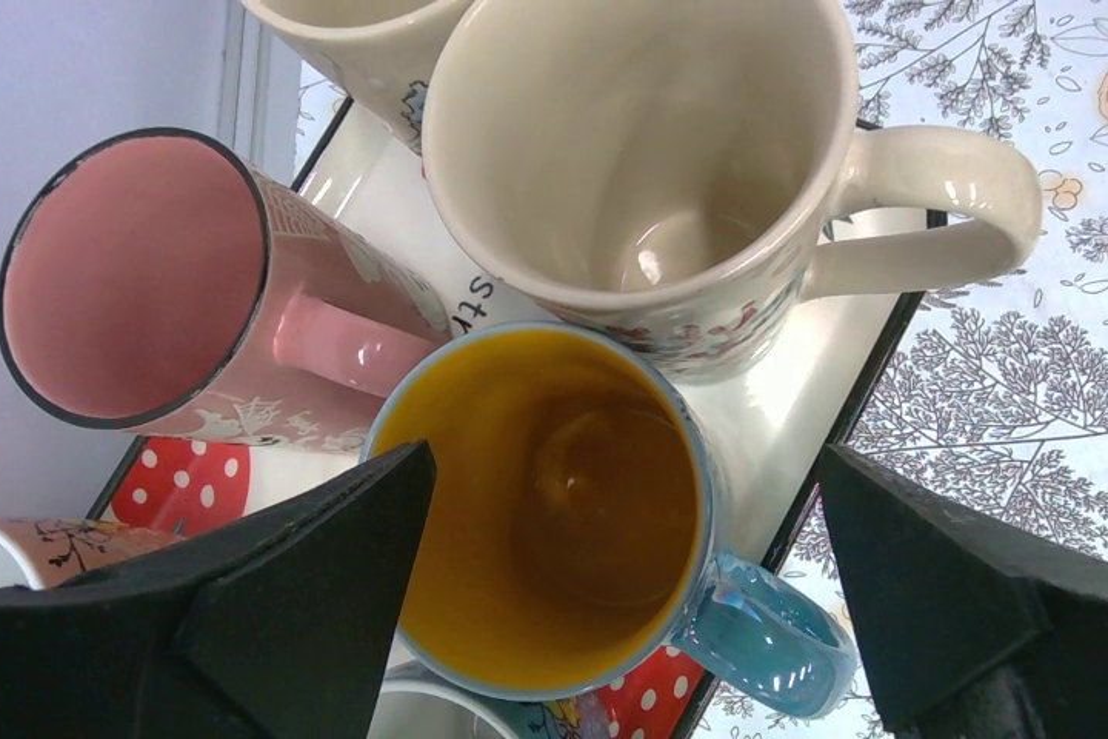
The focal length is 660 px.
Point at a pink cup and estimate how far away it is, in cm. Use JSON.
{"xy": [210, 319], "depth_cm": 22.5}
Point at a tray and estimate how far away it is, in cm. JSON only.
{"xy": [186, 485], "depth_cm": 29.3}
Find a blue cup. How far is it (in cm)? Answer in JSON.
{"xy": [540, 608], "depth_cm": 21.0}
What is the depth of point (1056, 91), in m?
0.260
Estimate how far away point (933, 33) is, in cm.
27.5
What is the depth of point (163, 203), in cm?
20.0
